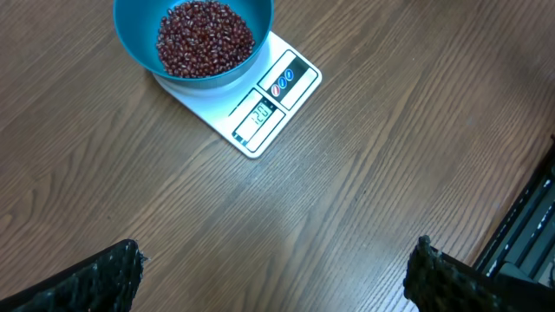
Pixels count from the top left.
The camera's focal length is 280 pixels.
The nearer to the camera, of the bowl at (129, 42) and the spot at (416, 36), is the bowl at (129, 42).
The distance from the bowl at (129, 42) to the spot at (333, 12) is 11.2 inches.
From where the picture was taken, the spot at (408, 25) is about 16.6 inches away.
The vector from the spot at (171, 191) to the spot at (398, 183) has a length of 11.8 inches.
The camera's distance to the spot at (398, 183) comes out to 14.9 inches.
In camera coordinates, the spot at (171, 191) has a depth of 14.1 inches.
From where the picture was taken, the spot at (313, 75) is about 15.0 inches away.
